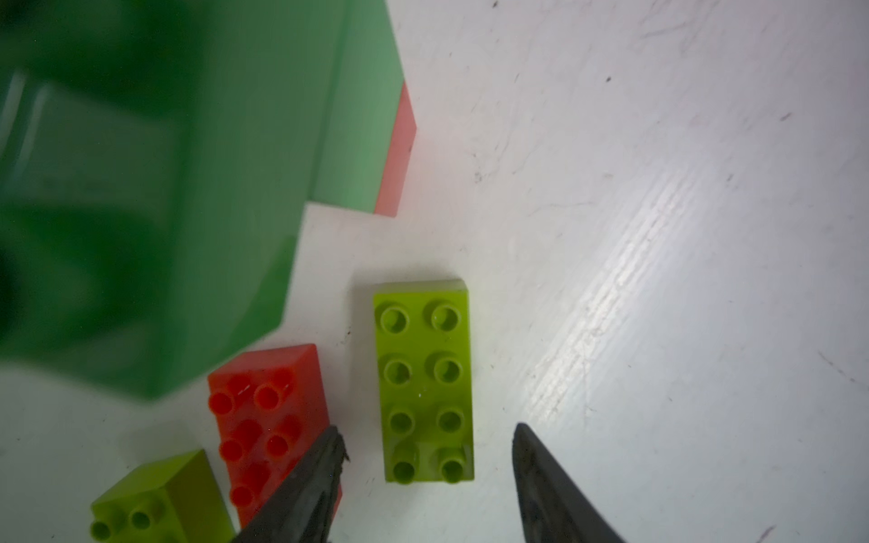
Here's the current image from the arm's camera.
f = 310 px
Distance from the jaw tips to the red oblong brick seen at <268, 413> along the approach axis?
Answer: The red oblong brick seen at <268, 413> is 0.012 metres ahead.
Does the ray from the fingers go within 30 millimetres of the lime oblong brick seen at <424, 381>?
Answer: yes
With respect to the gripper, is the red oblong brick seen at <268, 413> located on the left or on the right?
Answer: Should be left.
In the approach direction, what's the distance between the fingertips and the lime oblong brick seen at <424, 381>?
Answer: 0.011 metres along the approach axis.
